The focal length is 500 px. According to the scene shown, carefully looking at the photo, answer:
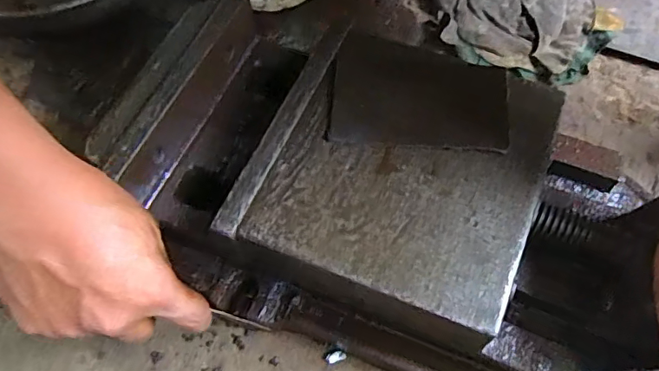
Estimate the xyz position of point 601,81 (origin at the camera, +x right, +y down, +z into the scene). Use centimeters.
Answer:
(26.7, -10.2, 48.8)

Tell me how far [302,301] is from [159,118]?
0.16m

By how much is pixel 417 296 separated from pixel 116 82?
0.41 meters

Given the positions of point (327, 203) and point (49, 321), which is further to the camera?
point (327, 203)

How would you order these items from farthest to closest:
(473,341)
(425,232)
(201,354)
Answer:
1. (201,354)
2. (473,341)
3. (425,232)

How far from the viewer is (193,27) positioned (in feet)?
1.24

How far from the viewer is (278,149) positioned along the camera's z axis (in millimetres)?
321

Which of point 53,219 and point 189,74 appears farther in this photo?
point 189,74

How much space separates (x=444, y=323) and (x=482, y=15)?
0.32 m

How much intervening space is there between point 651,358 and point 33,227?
362 millimetres

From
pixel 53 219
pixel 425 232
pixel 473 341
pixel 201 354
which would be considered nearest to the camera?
pixel 53 219

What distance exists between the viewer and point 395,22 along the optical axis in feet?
1.74

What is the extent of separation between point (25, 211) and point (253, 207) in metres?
0.12

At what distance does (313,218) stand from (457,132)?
0.358ft

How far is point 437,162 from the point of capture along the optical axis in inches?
12.20

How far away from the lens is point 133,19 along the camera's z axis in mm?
553

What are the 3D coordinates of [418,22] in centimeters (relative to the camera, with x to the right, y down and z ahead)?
(9.4, -16.9, 53.1)

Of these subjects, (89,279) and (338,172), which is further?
(338,172)

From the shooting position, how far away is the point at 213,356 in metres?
0.38

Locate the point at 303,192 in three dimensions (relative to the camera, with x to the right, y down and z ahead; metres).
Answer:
(-0.015, 0.005, 0.305)

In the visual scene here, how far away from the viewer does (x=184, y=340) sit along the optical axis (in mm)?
386

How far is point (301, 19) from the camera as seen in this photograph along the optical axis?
0.54 meters

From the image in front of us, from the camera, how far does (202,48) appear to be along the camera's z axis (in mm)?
366
